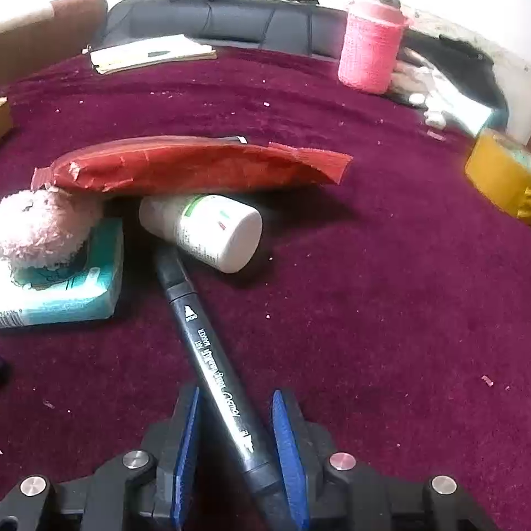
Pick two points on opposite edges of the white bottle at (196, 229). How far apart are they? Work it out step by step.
True size ≈ 3.0 cm
Edges: (186, 253), (213, 194)
Size in pixels = √((213 - 186)² + (253 - 194)²) = 65 px
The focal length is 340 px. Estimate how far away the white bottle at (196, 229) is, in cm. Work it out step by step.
Depth = focal length × true size / size in pixels = 340 × 3.0 / 65 = 15.7 cm
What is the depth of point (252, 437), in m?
0.113
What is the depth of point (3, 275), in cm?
13.8
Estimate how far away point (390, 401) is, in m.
0.132
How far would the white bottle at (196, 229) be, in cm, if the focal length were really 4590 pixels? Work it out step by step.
Depth = focal length × true size / size in pixels = 4590 × 3.0 / 65 = 211.8 cm
